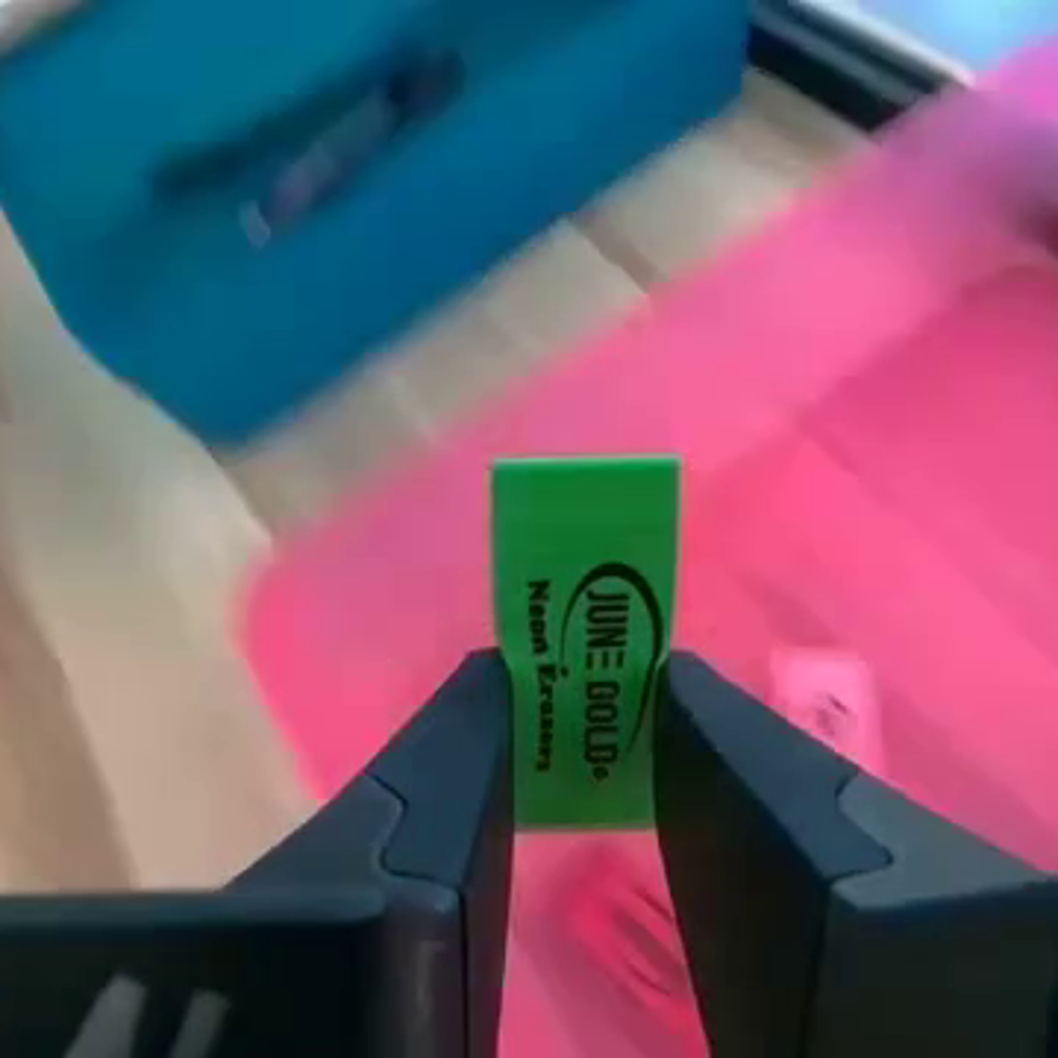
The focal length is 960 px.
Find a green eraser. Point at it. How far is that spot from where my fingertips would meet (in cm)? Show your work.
Where the fingertips would meet: pixel (592, 694), depth ~ 10.9 cm
Green eraser: pixel (589, 636), depth ~ 9.7 cm
Ahead = object depth - fingertip depth = 9.7 - 10.9 = -1.2 cm
Right of the fingertips ~ -0.1 cm
Down from the fingertips ~ -0.8 cm
Distance = sqrt(ahead**2 + right**2 + down**2) = sqrt((-1.2)**2 + (-0.1)**2 + (-0.8)**2) = 1.4 cm
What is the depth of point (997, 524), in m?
0.244
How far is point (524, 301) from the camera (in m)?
0.324
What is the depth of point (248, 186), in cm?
39.4
